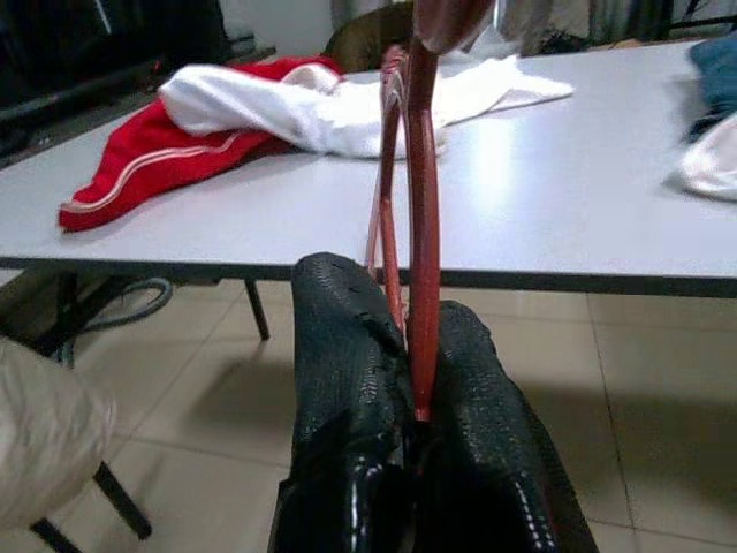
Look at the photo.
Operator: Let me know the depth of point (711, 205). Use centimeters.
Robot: 32.2 centimeters.
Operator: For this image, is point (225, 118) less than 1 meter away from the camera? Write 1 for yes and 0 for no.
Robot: 1
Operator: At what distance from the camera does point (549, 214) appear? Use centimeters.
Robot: 33.9 centimeters.
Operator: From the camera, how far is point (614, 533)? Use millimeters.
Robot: 798 millimeters.
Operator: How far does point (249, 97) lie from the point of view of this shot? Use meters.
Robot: 0.483 meters.
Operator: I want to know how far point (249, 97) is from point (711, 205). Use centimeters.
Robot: 41.6 centimeters.
